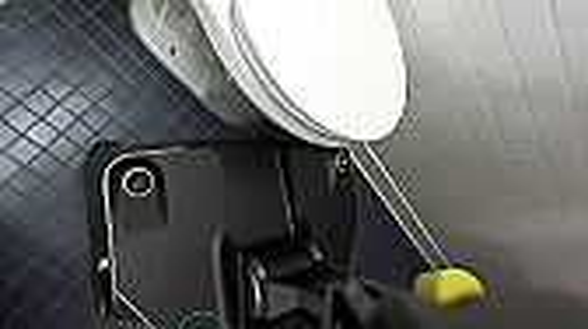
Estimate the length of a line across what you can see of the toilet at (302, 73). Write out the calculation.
Real size ≈ 61.4 cm
Edge pixels: (173, 73), (404, 73)
Size in the image = 404 - 173 = 231 px
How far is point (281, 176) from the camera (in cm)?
82.8
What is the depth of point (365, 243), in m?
1.42
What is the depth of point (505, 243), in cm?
123.7
